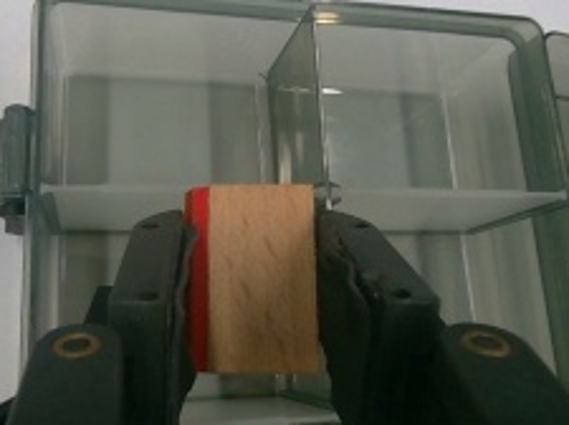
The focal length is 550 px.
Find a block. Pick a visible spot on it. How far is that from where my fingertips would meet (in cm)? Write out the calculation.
Where the fingertips would meet: at (247, 251), depth ~ 11.2 cm
Block: at (251, 218), depth ~ 8.9 cm
Ahead = object depth - fingertip depth = 8.9 - 11.2 = -2.3 cm
Right of the fingertips ~ -0.1 cm
Down from the fingertips ~ -0.7 cm
Total distance = sqrt(ahead**2 + right**2 + down**2) = sqrt((-2.3)**2 + (-0.1)**2 + (-0.7)**2) = 2.4 cm
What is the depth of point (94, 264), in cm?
15.1
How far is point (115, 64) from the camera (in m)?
0.160
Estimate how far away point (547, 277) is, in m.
0.145
